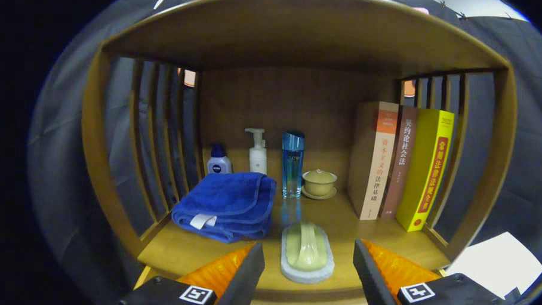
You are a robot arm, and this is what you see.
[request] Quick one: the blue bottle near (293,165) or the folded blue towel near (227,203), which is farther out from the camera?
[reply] blue bottle
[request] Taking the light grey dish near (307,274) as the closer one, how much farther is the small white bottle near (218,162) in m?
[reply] 0.309
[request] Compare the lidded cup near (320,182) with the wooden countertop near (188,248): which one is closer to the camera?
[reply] wooden countertop
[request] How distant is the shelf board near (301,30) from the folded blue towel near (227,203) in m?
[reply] 0.363
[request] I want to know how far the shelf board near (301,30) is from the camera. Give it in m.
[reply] 0.241
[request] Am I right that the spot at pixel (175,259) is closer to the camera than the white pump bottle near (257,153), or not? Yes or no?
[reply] yes
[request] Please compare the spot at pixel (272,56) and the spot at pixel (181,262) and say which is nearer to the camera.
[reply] spot at pixel (181,262)
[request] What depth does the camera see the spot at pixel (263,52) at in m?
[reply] 0.367
